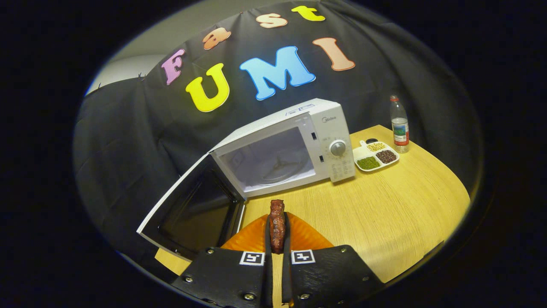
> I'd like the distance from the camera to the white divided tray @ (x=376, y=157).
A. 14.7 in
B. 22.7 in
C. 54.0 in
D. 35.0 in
A
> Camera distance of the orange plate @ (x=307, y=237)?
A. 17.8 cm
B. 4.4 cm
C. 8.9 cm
C
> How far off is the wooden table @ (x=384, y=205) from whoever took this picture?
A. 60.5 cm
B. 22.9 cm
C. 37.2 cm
B
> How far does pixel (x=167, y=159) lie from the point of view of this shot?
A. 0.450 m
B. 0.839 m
B
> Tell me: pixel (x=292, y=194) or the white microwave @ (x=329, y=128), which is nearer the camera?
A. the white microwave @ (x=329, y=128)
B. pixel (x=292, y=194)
A
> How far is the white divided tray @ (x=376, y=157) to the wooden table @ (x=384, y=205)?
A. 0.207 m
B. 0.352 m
A
